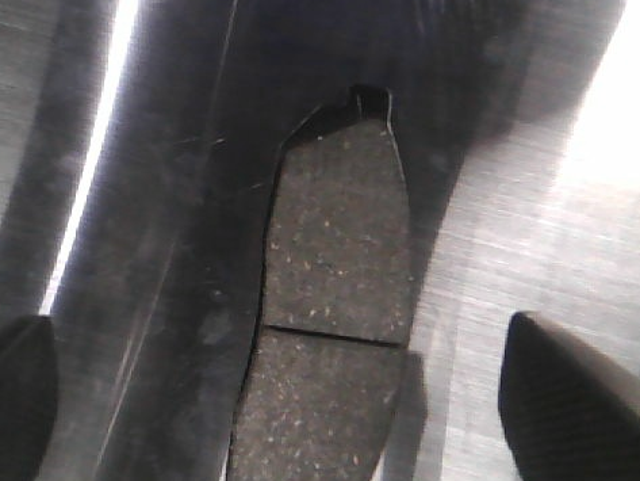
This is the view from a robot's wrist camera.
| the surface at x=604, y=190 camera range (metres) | 0.176 |
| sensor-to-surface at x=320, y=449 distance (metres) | 0.164 |
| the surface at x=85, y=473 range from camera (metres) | 0.174 |
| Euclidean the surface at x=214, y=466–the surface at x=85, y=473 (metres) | 0.033 |
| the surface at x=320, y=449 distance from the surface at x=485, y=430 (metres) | 0.044 |
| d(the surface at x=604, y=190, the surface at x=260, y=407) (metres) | 0.102 |
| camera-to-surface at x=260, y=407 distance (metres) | 0.164 |
